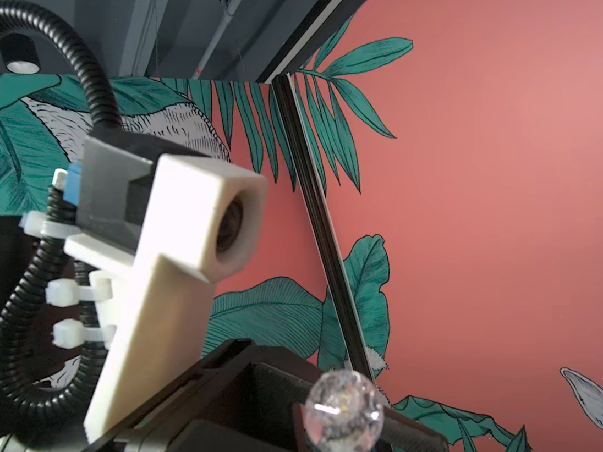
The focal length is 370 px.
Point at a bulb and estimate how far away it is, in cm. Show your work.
Location: (346, 428)
Edges: (313, 444), (376, 386)
Apparent span = sqrt((376 - 313)**2 + (444 - 386)**2) = 86 px
Actual span ~ 1.7 cm
Depth = focal length * actual span / apparent span = 370 * 1.7 / 86 = 7.3 cm
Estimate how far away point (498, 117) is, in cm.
55.1
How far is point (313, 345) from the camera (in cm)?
85.9
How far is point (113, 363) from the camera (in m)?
0.108
